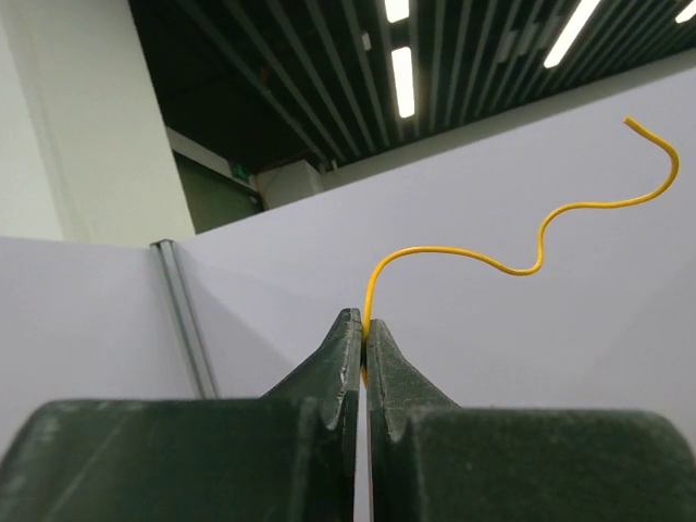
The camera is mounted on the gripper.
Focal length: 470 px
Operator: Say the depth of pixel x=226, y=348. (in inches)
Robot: I'd estimate 29.3in.
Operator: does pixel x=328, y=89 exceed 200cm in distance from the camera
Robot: Yes.
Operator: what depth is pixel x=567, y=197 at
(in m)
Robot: It's about 0.673m away.
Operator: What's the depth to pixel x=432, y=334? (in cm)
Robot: About 70.6cm from the camera.
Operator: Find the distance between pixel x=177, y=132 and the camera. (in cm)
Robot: Depth: 265.7cm.
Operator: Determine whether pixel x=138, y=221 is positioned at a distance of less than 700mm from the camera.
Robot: No.
